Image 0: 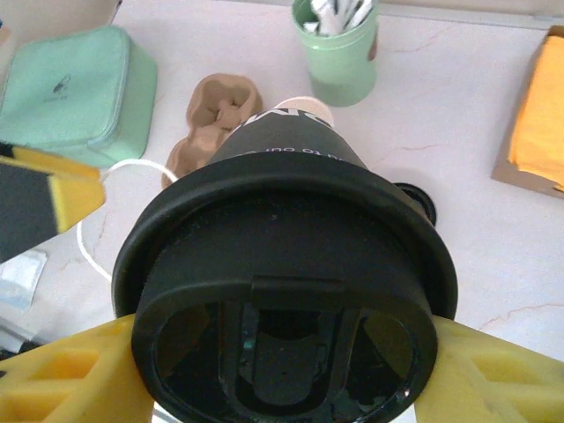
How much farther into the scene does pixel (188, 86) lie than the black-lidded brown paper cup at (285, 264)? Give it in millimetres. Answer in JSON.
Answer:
{"value_mm": 582}
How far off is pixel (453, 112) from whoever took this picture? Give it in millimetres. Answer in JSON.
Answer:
{"value_mm": 512}
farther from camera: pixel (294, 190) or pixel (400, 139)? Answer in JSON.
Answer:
{"value": "pixel (400, 139)"}
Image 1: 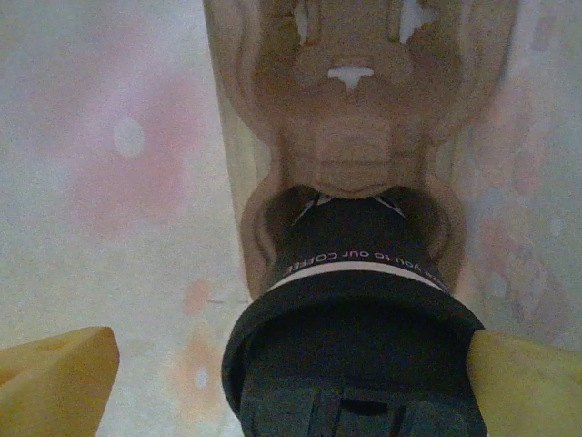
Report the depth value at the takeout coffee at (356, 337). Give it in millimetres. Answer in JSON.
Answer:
{"value_mm": 90}
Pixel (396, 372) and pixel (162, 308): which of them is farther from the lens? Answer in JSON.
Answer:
{"value": "pixel (162, 308)"}
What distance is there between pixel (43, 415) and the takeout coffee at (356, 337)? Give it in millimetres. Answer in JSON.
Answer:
{"value_mm": 68}
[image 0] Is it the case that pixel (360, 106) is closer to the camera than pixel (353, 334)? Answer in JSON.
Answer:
{"value": false}
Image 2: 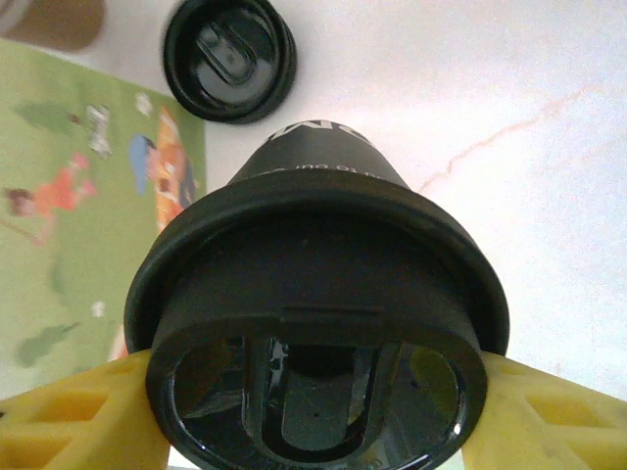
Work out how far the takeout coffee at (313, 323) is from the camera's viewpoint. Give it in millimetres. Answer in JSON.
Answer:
{"value_mm": 60}
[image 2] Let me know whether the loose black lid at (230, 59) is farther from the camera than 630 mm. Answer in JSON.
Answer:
{"value": false}
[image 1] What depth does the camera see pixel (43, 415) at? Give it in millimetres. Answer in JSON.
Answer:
{"value_mm": 68}
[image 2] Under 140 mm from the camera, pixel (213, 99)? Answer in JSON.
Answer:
{"value": false}
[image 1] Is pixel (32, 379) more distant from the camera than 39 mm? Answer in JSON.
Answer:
{"value": true}
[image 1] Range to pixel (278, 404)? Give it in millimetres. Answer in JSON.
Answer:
{"value_mm": 88}
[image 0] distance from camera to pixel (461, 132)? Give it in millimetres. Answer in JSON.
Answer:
{"value_mm": 502}
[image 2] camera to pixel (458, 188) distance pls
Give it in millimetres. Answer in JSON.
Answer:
{"value_mm": 293}
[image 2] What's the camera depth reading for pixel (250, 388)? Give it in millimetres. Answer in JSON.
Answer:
{"value_mm": 76}
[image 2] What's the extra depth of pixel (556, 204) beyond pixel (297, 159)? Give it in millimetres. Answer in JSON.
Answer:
{"value_mm": 187}
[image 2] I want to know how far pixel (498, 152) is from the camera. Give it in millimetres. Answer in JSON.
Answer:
{"value_mm": 285}
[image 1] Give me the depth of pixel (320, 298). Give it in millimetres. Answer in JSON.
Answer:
{"value_mm": 93}
